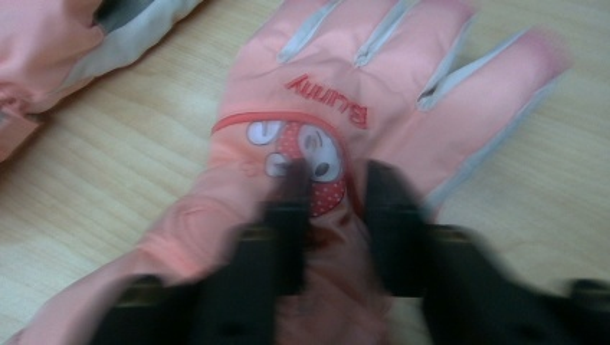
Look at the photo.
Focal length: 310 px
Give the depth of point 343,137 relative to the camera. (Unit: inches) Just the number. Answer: 4.8
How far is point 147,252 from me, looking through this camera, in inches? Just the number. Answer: 3.9
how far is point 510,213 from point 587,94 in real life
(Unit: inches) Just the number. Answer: 3.3
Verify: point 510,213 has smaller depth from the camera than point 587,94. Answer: Yes
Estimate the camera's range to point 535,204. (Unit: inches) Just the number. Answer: 5.4
